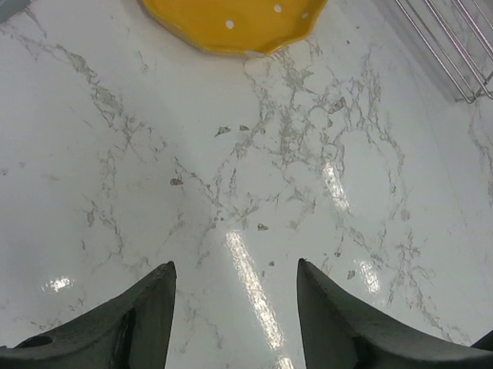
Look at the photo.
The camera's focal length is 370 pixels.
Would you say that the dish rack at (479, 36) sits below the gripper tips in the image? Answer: Nope.
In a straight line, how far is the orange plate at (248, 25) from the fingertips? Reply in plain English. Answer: roughly 267 mm
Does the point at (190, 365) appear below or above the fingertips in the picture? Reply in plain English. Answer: In the picture, the point at (190, 365) is below the fingertips.
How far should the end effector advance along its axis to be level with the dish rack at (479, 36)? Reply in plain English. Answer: Roughly 342 mm.
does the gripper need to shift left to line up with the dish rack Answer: Nope
